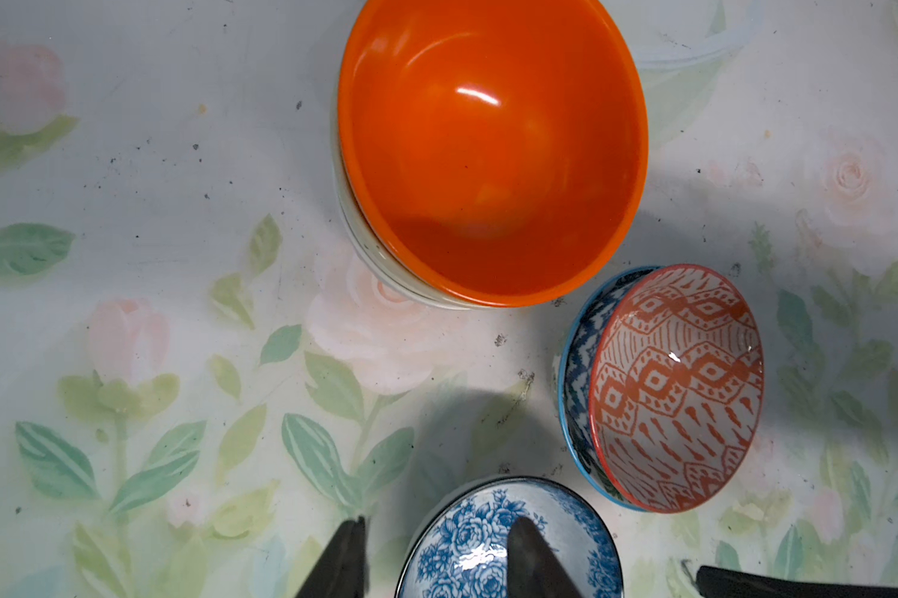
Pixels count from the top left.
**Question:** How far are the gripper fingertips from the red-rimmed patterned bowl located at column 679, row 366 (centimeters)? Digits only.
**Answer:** 20.7

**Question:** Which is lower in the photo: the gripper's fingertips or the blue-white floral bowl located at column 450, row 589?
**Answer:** the blue-white floral bowl located at column 450, row 589

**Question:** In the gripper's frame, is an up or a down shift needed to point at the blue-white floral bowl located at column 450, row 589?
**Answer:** down

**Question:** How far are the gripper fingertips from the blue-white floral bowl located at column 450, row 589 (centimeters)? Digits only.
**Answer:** 16.4

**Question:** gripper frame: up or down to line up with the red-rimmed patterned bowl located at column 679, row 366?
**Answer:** down

